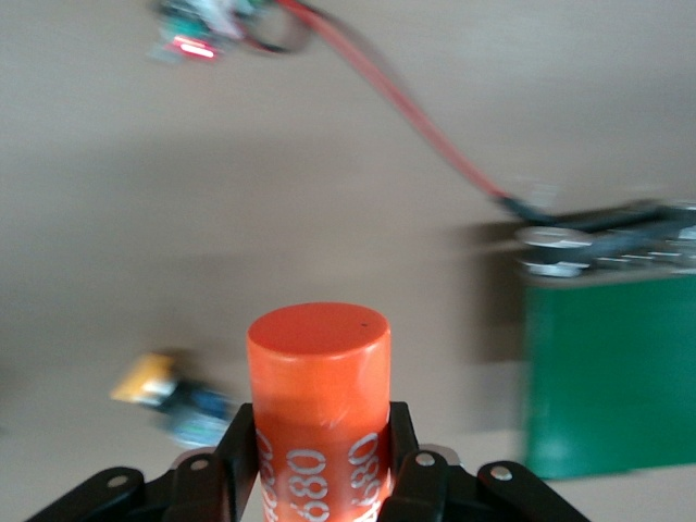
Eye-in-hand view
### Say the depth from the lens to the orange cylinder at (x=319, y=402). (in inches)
About 4.8 in

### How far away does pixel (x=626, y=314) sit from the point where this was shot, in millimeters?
About 239 mm

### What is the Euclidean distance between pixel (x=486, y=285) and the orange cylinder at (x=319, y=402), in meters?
About 0.213 m

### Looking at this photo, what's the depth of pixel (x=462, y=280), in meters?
About 0.302 m

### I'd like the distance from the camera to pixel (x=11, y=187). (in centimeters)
About 26.4 cm

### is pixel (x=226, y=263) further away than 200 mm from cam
Yes

